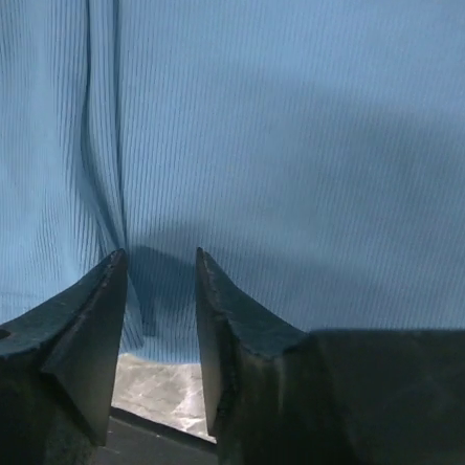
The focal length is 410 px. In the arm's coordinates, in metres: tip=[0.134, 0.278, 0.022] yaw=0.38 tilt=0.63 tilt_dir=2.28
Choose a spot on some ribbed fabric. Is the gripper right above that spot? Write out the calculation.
Ribbed fabric: pixel (292, 119)
Spot straight below the gripper: (166, 253)
Gap right in the image ≈ 0.044 m
Gap up in the image ≈ 0.050 m
Image right, in the arm's axes = (cos(yaw), sin(yaw)) = (cos(0.38), sin(0.38)) = (0.929, 0.371)
Image up, in the arm's axes = (-sin(yaw), cos(yaw)) = (-0.371, 0.929)
Move = gap right · image right + gap up · image up = 0.044 · (0.929, 0.371) + 0.050 · (-0.371, 0.929) = (0.022, 0.063) m
Goal = tip + move = (0.134, 0.278) + (0.022, 0.063) = (0.156, 0.341) m
Length of the move = √(0.022² + 0.063²) = 0.067 m
Lined up (within 0.02 m)? 0.067 ≥ 0.02, so no
